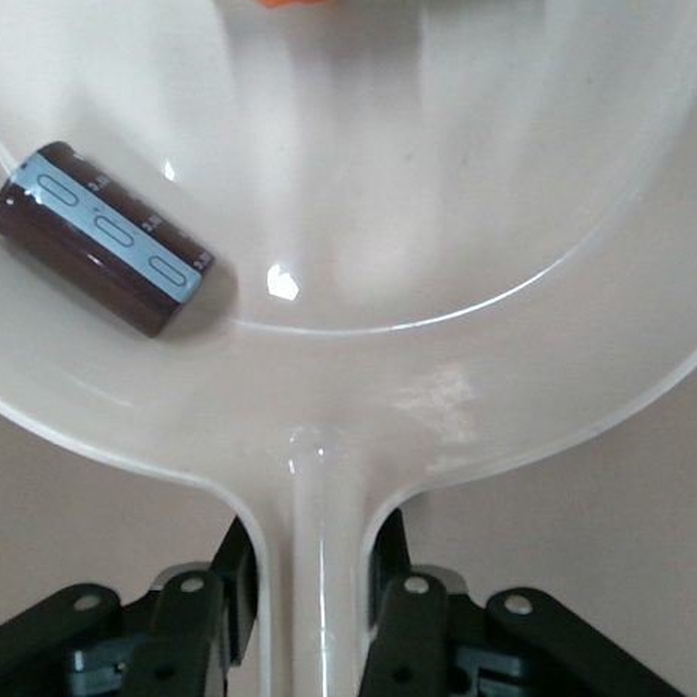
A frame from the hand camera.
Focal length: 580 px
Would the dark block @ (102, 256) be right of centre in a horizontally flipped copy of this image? yes
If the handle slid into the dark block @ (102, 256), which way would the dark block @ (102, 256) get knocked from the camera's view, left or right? left
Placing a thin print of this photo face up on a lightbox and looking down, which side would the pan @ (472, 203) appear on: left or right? right
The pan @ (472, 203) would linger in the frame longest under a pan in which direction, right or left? right
